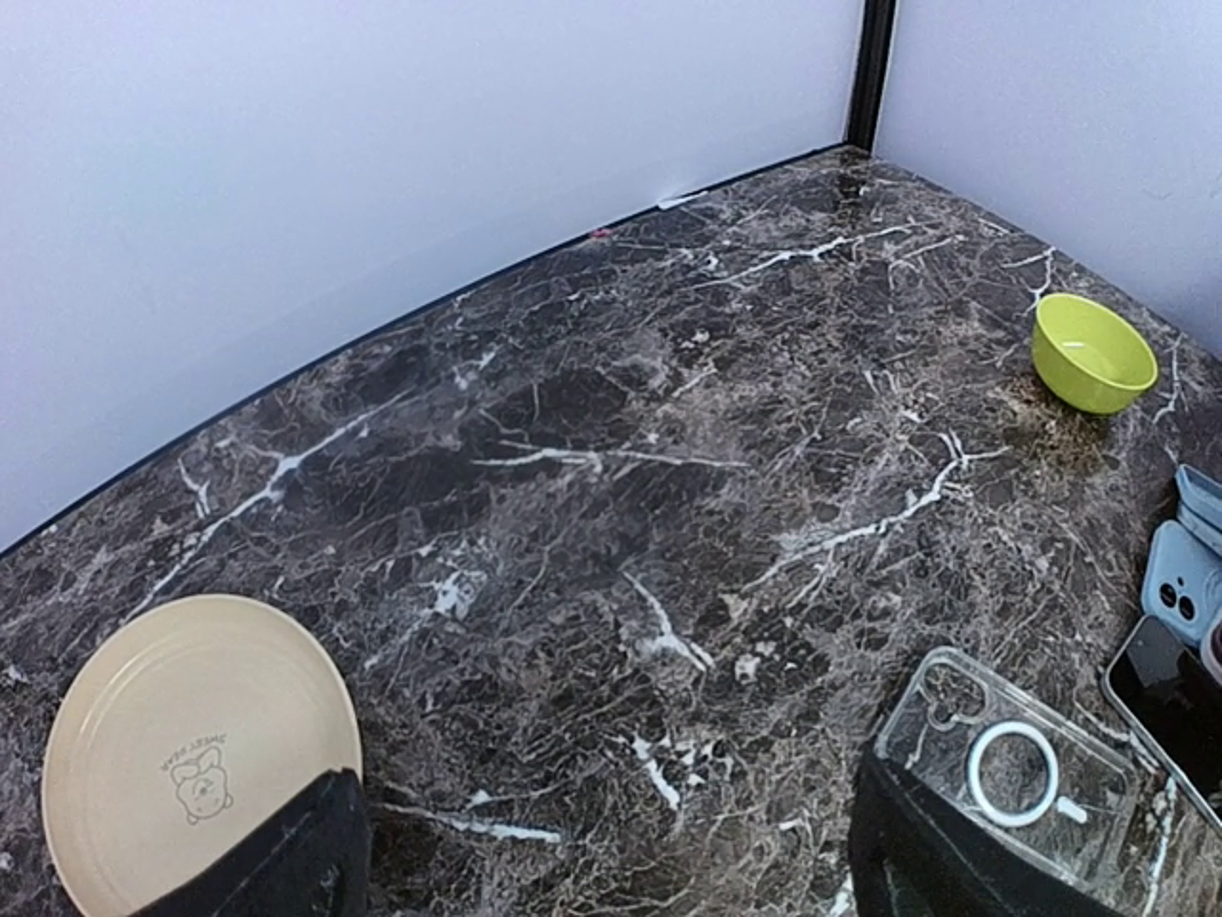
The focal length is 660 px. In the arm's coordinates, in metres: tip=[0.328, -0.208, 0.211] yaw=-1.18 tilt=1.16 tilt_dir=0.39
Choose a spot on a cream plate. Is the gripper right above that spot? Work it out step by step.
Cream plate: pixel (205, 715)
Going straight down, the gripper lands at: (617, 898)
Error right in the picture ≈ -0.216 m
Error up in the picture ≈ 0.074 m
Picture right, in the arm's axes = (cos(yaw), sin(yaw)) = (cos(-1.18), sin(-1.18)) = (0.381, -0.925)
Picture up, in the arm's axes = (-sin(yaw), cos(yaw)) = (0.925, 0.381)
Move = error right × picture right + error up × picture up = -0.216 × (0.381, -0.925) + 0.074 × (0.925, 0.381) = (-0.014, 0.228) m
New position = tip + move = (0.328, -0.208) + (-0.014, 0.228) = (0.314, 0.020) m
Length of the move = √((-0.014)² + 0.228²) = 0.228 m
Lined up (within 0.02 m)? 0.228 ≥ 0.02, so no
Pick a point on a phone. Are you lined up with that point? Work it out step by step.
Phone: pixel (1152, 660)
Going straight down, the gripper lands at: (617, 898)
Error right in the picture ≈ 0.314 m
Error up in the picture ≈ 0.074 m
Picture right, in the arm's axes = (cos(yaw), sin(yaw)) = (cos(-1.18), sin(-1.18)) = (0.381, -0.925)
Picture up, in the arm's axes = (-sin(yaw), cos(yaw)) = (0.925, 0.381)
Move = error right × picture right + error up × picture up = 0.314 × (0.381, -0.925) + 0.074 × (0.925, 0.381) = (0.188, -0.262) m
New position = tip + move = (0.328, -0.208) + (0.188, -0.262) = (0.516, -0.470) m
Length of the move = √(0.188² + (-0.262)²) = 0.322 m
Lined up (within 0.02 m)? 0.322 ≥ 0.02, so no
